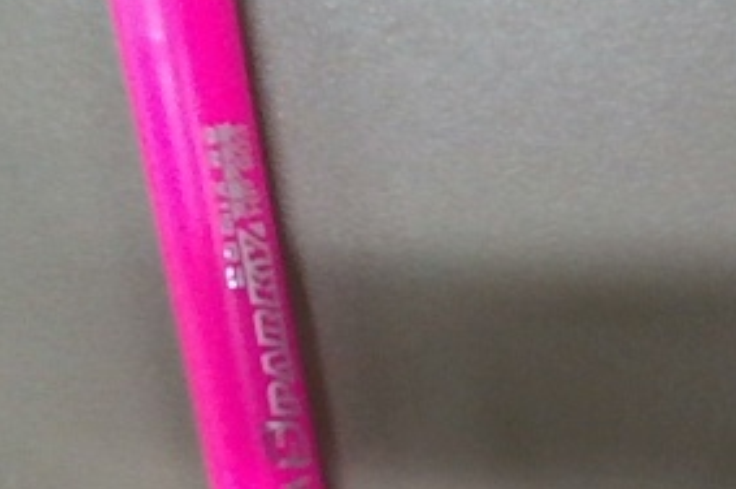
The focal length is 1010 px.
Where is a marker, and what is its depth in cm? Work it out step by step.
Pixel: (248, 404)
Endpoints: (197, 415), (309, 393)
Span in pixels = √((309 - 197)² + (415 - 393)²) = 114 px
True span ≈ 1.5 cm
Depth = focal length · true span / span in pixels = 1010 · 1.5 / 114 = 13.3 cm
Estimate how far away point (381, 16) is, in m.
0.133
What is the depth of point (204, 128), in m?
0.129
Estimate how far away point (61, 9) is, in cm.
13.9
